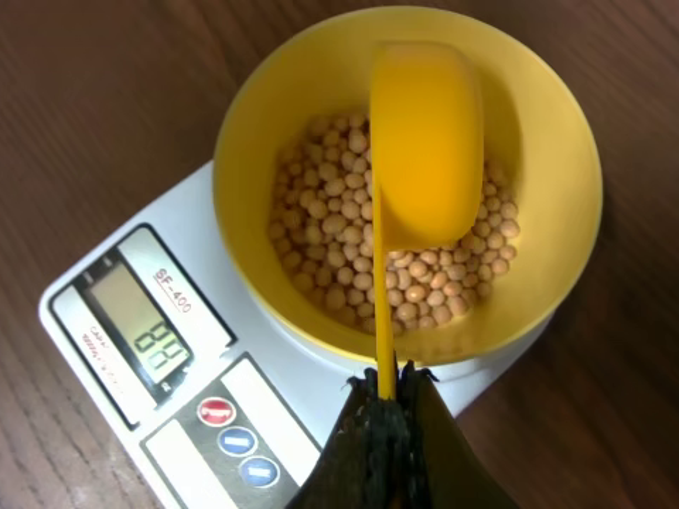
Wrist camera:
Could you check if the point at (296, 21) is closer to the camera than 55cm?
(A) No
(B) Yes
B

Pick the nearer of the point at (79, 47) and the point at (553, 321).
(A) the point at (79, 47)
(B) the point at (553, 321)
B

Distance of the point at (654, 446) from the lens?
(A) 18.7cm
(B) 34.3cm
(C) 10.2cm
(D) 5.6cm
A

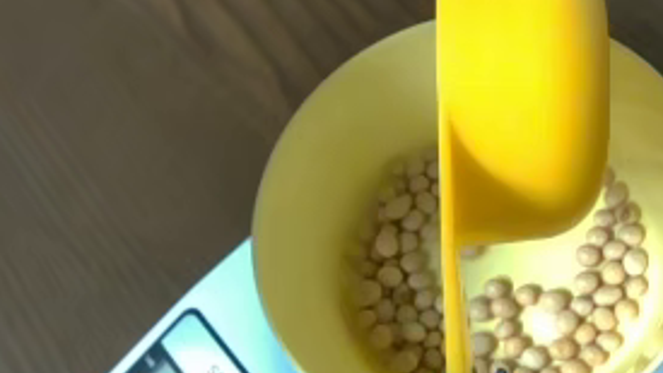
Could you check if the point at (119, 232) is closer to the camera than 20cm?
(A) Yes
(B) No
B

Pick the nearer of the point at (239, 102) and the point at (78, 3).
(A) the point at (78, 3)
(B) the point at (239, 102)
B

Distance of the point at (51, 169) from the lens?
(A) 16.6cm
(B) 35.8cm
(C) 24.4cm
B

